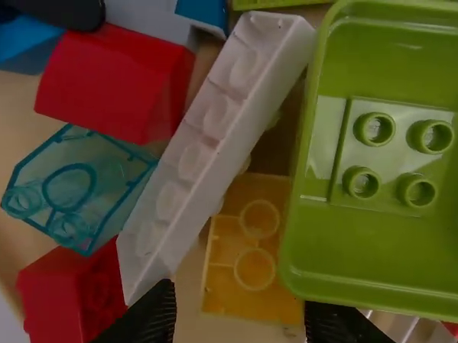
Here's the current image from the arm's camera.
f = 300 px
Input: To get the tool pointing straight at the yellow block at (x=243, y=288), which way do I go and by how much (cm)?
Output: Right: 0.1 centimeters; up: 0.3 centimeters
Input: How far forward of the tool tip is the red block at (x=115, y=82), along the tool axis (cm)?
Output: About 1.6 centimeters
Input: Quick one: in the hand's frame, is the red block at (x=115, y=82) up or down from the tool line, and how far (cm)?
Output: Up: 6.2 centimeters
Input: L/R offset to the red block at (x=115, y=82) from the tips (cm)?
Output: Left: 3.4 centimeters
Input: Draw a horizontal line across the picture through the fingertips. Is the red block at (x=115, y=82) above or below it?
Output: Above
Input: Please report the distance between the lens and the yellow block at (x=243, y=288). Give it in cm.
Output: About 9.4 centimeters
